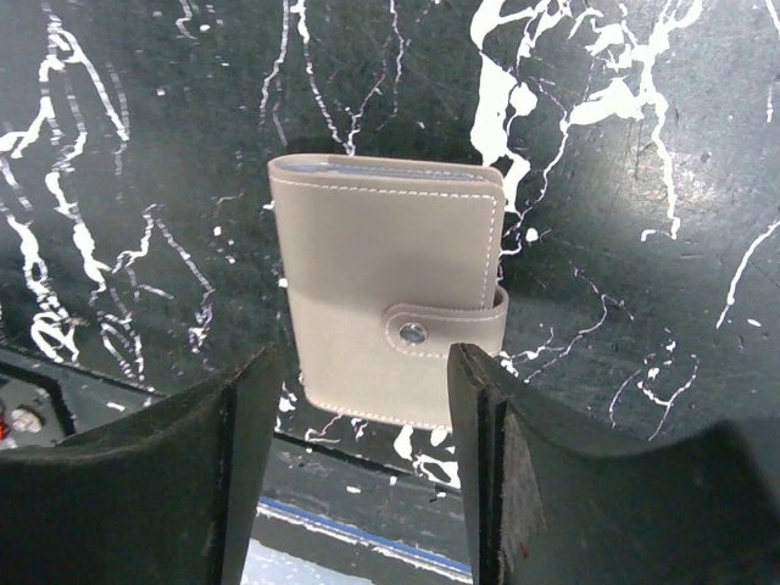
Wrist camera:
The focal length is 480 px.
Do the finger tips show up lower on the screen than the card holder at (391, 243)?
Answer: yes
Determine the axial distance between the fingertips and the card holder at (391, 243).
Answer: 2.8 cm
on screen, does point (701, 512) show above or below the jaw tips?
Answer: below
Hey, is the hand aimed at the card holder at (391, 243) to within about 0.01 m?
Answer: no
